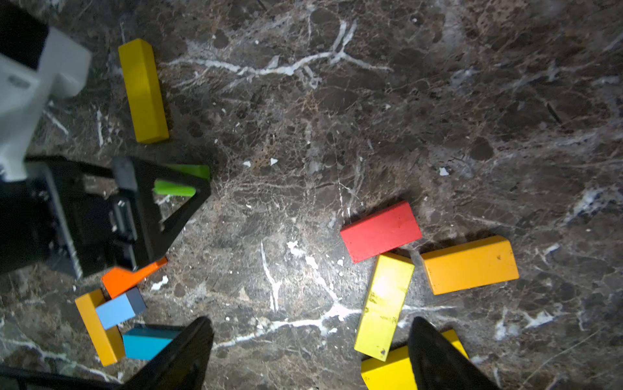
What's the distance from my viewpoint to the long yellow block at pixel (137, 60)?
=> 21.7 cm.
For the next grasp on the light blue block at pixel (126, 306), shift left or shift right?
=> Left.
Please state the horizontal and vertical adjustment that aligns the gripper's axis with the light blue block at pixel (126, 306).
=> 22.1 cm left, 13.8 cm down.
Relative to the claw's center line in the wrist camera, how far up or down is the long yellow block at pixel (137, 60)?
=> 10.6 cm up.
